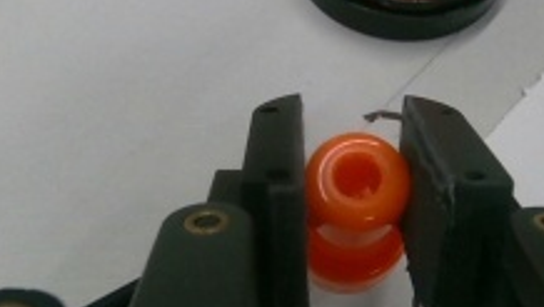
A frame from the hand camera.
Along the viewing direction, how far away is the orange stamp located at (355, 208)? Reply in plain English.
Around 10.0 cm.
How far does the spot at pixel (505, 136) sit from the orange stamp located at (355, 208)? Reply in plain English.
They're about 7.0 cm apart.
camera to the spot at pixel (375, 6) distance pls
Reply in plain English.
15.6 cm or so.
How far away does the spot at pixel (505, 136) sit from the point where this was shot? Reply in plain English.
It's roughly 14.7 cm from the lens.
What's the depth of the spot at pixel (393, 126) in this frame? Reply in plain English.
Close to 15.0 cm.
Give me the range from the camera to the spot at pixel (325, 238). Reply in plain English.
10.6 cm.
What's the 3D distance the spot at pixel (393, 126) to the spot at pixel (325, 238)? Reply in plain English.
Around 5.6 cm.
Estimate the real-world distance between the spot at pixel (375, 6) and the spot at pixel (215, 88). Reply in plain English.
I get 5.1 cm.
